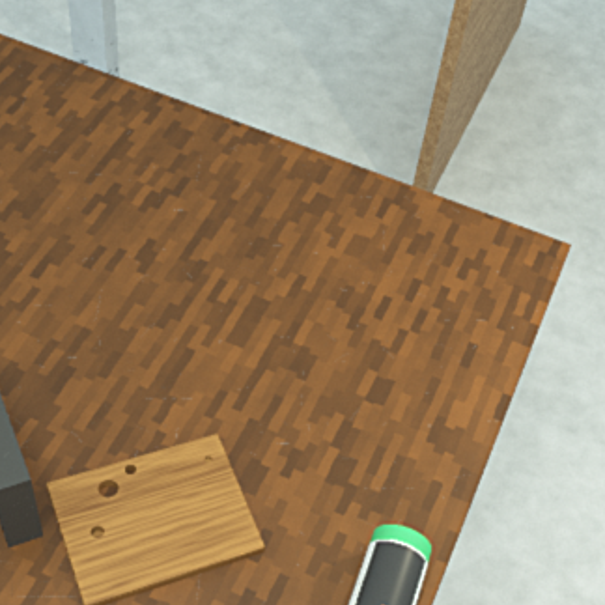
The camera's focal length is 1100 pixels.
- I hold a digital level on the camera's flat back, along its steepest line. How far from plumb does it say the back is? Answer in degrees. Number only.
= 50
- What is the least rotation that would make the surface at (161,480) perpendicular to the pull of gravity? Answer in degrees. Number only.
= 0
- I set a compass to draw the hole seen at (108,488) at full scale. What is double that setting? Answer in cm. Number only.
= 1.8
